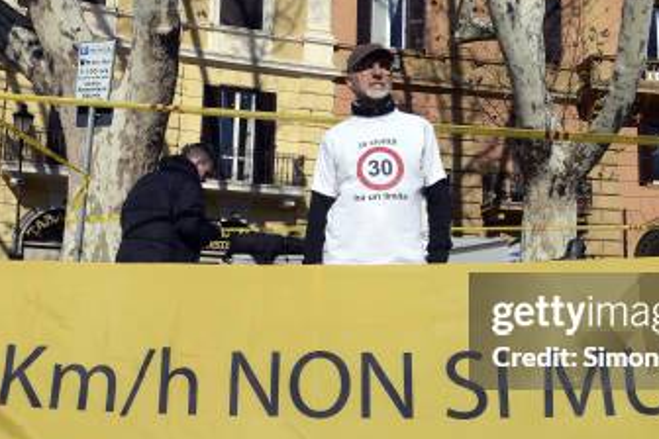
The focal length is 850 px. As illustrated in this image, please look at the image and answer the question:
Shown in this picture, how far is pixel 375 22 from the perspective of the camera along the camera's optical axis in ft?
67.3

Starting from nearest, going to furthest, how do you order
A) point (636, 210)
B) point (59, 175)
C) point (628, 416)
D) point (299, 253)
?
point (628, 416) → point (299, 253) → point (59, 175) → point (636, 210)

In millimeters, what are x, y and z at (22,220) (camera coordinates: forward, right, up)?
(17531, -6224, -13)

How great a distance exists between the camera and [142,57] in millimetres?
7328

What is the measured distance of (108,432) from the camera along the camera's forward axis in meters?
3.16

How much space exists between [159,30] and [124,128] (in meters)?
0.90

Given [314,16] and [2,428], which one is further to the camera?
[314,16]

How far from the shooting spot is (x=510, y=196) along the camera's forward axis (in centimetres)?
1997

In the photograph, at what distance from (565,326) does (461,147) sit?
17.5 meters

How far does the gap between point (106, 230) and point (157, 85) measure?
1326mm

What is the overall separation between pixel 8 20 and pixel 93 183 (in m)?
2.22

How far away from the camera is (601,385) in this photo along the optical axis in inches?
119

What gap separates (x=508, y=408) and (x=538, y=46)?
832cm

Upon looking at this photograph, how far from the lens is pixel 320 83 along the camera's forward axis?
19.6 metres

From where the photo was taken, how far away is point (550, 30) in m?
21.1

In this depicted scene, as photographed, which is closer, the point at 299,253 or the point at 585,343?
the point at 585,343

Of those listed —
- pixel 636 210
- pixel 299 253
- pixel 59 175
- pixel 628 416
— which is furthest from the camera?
pixel 636 210

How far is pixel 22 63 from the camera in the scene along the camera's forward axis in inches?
326

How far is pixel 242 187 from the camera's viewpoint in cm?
1827

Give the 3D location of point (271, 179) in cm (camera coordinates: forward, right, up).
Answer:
(1901, -128, 90)

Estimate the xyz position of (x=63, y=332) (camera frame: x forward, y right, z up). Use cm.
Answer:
(328, -101, -43)

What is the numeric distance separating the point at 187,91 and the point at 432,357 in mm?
16343

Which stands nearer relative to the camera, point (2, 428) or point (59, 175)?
point (2, 428)
